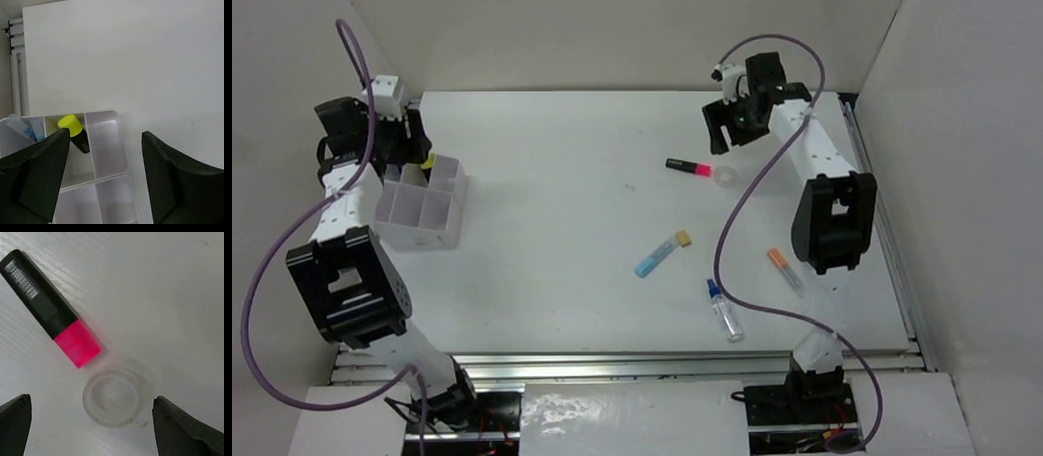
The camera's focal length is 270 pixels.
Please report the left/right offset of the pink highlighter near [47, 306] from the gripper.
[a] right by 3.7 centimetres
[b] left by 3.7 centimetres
b
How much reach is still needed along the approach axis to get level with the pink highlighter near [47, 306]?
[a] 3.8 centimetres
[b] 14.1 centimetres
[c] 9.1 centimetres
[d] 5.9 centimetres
c
